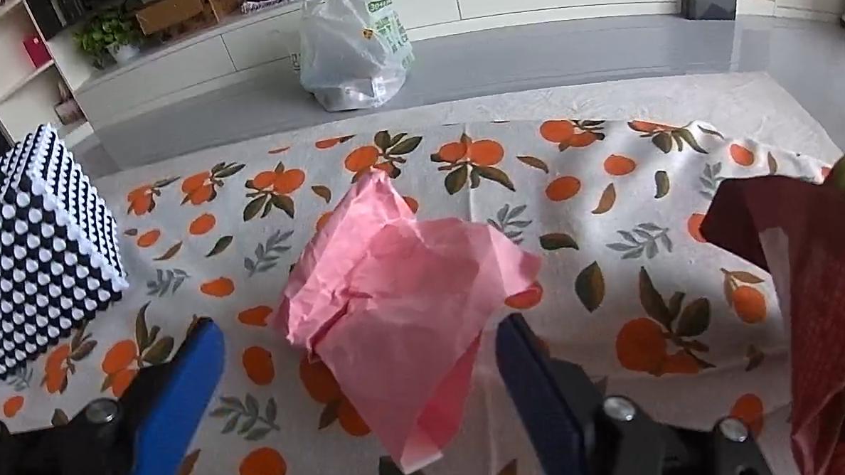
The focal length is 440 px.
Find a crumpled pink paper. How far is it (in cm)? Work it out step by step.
Location: (400, 289)
Edge pixels: (349, 400), (446, 217)
Span in pixels = sqrt((446 - 349)^2 + (400 - 217)^2) = 207 px
Real span: about 7.9 cm
Depth = focal length * real span / span in pixels = 440 * 7.9 / 207 = 16.8 cm
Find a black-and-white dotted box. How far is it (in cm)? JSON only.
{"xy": [8, 261], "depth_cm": 20.6}
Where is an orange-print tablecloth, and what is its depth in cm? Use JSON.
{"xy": [606, 190], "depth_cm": 21.1}
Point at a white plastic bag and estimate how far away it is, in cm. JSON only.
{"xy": [353, 51], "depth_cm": 115.3}
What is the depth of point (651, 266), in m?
0.173
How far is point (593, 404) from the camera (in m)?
0.071
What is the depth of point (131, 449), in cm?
6.4
